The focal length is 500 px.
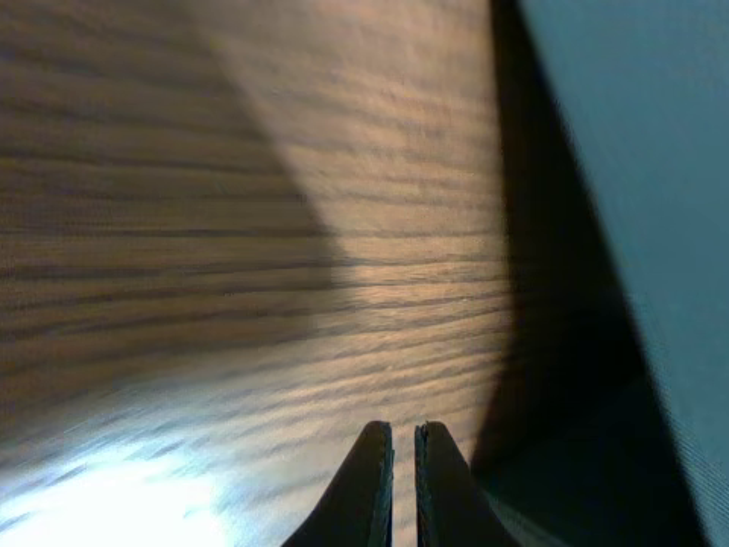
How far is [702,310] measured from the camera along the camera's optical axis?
0.397ft

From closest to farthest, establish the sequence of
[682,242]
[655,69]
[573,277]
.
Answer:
1. [682,242]
2. [655,69]
3. [573,277]

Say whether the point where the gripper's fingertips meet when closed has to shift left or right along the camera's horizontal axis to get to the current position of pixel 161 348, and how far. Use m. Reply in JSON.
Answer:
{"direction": "left", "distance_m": 0.046}

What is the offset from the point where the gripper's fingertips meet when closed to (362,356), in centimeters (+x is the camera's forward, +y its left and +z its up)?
(3.5, 0.8, 1.2)

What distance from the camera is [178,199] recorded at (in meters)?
0.10

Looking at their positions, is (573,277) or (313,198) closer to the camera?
(313,198)

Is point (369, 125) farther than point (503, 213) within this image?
No

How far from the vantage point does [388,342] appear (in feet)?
0.44

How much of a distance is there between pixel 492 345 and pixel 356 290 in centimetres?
6.3

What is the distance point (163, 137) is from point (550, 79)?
9.2 cm

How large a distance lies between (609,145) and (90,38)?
0.375 feet

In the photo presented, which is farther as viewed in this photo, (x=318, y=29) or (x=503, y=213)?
(x=503, y=213)

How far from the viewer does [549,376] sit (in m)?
0.19

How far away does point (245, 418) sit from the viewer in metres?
0.11

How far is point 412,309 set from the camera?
137 mm

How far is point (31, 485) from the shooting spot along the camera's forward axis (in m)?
0.09

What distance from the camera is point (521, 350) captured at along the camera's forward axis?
0.17m

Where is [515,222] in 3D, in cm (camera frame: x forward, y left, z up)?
(15.8, -5.0, 1.7)

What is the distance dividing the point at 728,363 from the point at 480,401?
0.07 meters

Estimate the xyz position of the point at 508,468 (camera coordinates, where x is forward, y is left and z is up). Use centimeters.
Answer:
(17.0, -5.1, -6.9)

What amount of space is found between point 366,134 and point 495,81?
0.162 feet

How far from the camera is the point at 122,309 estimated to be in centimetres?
9.3

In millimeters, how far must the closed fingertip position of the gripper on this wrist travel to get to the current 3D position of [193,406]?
44

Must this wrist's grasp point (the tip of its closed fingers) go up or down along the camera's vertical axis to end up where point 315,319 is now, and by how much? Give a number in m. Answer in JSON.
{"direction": "up", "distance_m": 0.023}

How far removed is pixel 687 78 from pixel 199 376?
0.587 ft

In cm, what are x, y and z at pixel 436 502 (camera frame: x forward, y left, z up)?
(6.2, -0.9, -2.9)

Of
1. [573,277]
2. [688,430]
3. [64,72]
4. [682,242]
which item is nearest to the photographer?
[64,72]
